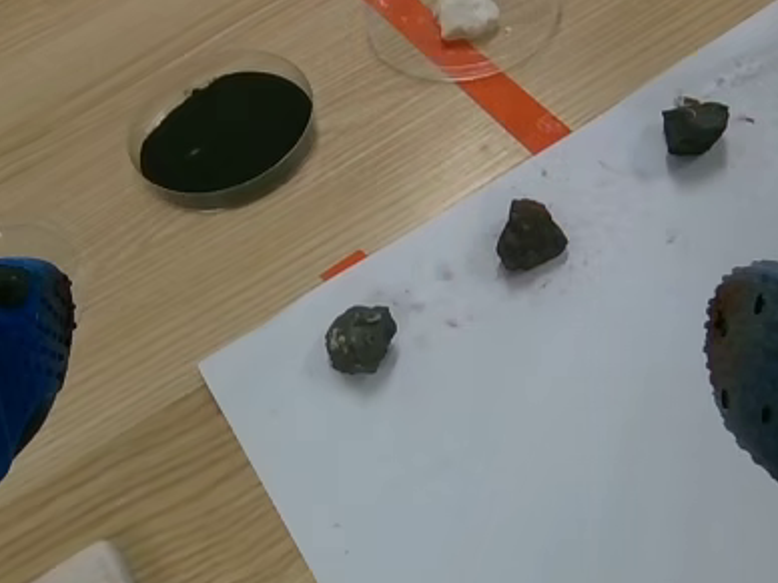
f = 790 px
the white paper sheet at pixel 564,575 vs the dark brown mineral at pixel 528,241 closest	white paper sheet
the dark brown mineral at pixel 528,241_width (inches)	0.9
the dark brown mineral at pixel 528,241–the white paper sheet at pixel 564,575 distance (inches)	4.6
